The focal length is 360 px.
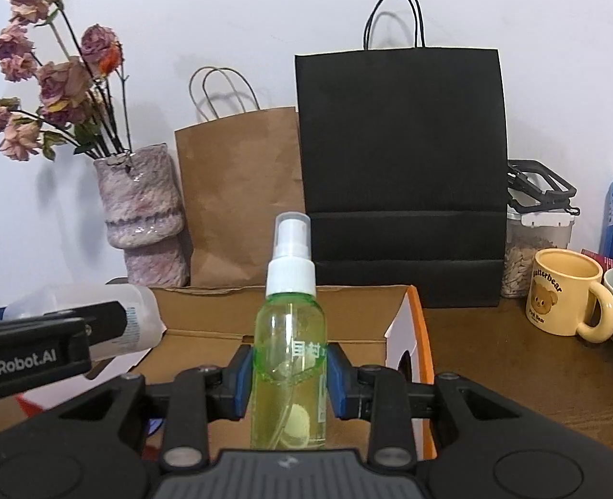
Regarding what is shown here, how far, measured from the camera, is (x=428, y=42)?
1.448 ft

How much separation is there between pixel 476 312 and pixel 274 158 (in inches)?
13.48

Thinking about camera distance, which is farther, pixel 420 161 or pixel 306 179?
pixel 306 179

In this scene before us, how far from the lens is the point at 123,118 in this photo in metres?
0.570

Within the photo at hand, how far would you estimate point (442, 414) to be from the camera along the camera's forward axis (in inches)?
2.97

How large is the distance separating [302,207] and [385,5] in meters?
0.338

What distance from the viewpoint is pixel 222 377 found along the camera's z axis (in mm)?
98

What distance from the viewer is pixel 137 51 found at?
523mm

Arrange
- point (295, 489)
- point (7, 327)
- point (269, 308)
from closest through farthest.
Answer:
1. point (295, 489)
2. point (7, 327)
3. point (269, 308)

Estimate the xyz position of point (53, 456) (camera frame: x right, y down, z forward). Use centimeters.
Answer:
(-4.5, 3.6, 4.4)

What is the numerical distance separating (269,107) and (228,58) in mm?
111

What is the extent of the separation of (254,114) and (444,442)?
0.482m

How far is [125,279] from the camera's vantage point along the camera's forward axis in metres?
0.653

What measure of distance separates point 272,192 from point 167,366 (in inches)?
10.65

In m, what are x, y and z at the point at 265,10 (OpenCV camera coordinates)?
(-0.059, -0.374, 0.466)

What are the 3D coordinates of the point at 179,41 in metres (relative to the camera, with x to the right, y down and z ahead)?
(-0.210, -0.357, 0.505)

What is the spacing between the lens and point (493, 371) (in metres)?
0.312

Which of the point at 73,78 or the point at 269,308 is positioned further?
the point at 73,78

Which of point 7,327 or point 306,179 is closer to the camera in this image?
point 7,327

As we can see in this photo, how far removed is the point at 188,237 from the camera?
23.91 inches

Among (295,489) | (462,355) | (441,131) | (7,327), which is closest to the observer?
(295,489)

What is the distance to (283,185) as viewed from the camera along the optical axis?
0.493 meters

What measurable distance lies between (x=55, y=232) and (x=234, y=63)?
1.913ft
